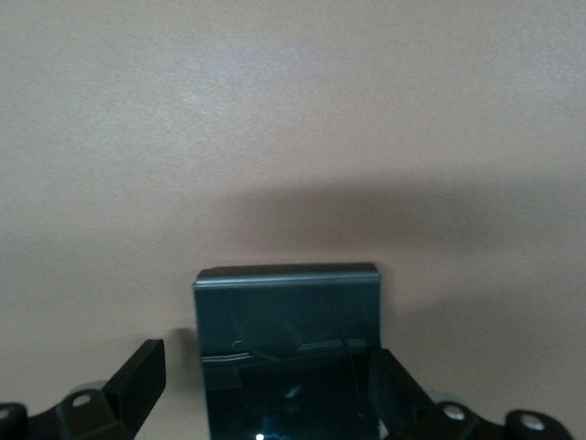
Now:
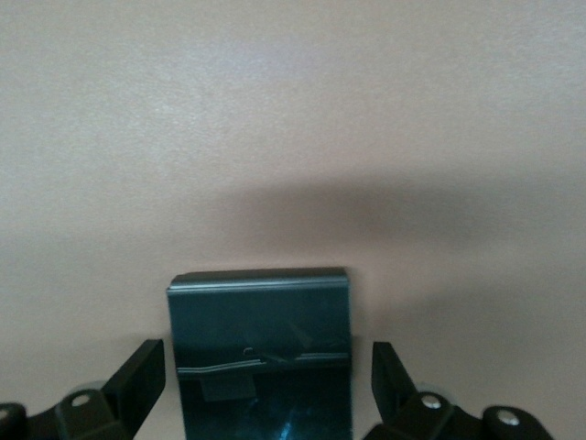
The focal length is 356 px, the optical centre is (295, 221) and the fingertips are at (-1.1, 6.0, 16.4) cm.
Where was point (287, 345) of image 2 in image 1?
[313, 342]
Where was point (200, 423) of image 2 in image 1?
[224, 422]
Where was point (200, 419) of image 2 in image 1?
[224, 417]
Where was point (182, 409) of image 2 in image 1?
[207, 406]
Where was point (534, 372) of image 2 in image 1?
[547, 374]
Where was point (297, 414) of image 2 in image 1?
[321, 414]
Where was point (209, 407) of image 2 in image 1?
[233, 405]
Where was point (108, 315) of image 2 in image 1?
[131, 309]
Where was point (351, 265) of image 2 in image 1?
[379, 261]
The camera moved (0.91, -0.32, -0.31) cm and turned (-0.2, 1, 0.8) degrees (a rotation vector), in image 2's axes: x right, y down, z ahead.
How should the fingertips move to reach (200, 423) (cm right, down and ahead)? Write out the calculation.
Match in image 1: (224, 422)
Lens distortion: small
Corrected for the turn = (224, 422) rotated by (0.2, -1, -0.8) degrees = (220, 422)
Parallax in x = 220 − 200 = 20 px
Pixels from centre = 220 − 295 = -75 px
Depth = (focal length × move right − pixels from centre × move ahead) ÷ parallax = (356 × 0.91 − (-75) × (-0.31)) ÷ 20 = (323.96 − 23.25) ÷ 20 = 300.71 ÷ 20 = 15.0 cm
Right of the camera = (x − centre x) × depth ÷ focal length = (200 − 295) × 15.0 ÷ 356 = -4.0 cm
Down from the camera = (y − centre y) × depth ÷ focal length = (423 − 221) × 15.0 ÷ 356 = 8.5 cm
From the fingertips = (right, down, depth) − fingertips = (-4.0, 8.5, 15.0) − (-1.1, 6.0, 16.4) = (-2.9, 2.5, -1.4) cm
Between the fingers? no
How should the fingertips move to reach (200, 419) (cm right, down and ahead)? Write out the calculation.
Match in image 1: (224, 417)
Lens distortion: small, but the point shifts too little to triangulate reliably
Depth by eye ≈ 14.6 cm
Right of the camera = (x − centre x) × depth ÷ focal length = (200 − 295) × 14.6 ÷ 356 = -3.9 cm
Down from the camera = (y − centre y) × depth ÷ focal length = (419 − 221) × 14.6 ÷ 356 = 8.1 cm
From the fingertips = (right, down, depth) − fingertips = (-3.9, 8.1, 14.6) − (-1.1, 6.0, 16.4) = (-2.8, 2.1, -1.8) cm
Between the fingers? no
